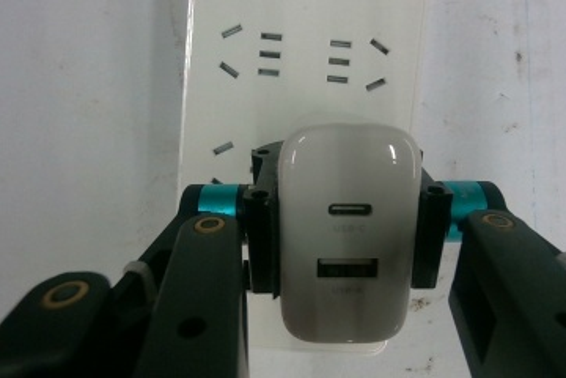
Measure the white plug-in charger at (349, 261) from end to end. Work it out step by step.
True span: about 5.7 cm
Edges: (349, 125), (349, 340)
Span in the image = 340 - 125 = 215 px
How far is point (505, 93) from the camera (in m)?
0.158
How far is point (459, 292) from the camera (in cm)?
7.8
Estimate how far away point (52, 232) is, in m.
0.157
